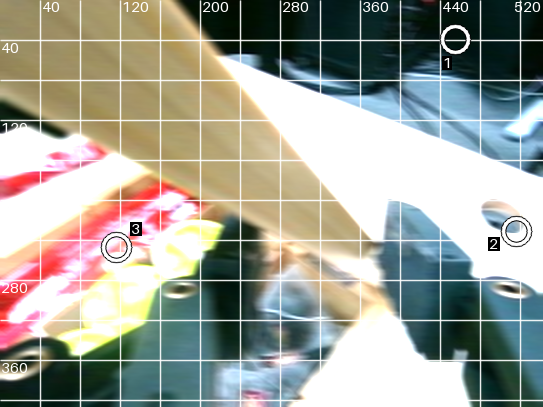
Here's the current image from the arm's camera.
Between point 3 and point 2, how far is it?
The distance of point 2 from point 3 is about 35.8 centimetres.
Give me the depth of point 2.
Measured from the camera, point 2 is 34.9 centimetres away.
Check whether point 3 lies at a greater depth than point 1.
No
